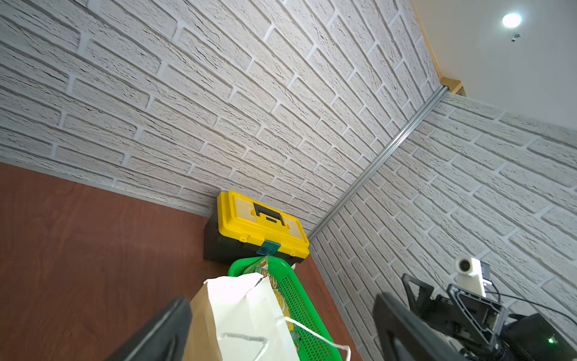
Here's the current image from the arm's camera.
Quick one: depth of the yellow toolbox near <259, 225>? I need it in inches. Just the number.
24.6
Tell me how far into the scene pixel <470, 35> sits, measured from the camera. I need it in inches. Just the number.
24.2
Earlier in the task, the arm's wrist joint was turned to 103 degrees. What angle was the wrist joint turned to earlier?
103 degrees
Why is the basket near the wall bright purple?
The basket is actually green, not purple.
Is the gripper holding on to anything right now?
No, it looks empty
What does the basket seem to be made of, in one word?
Plastic
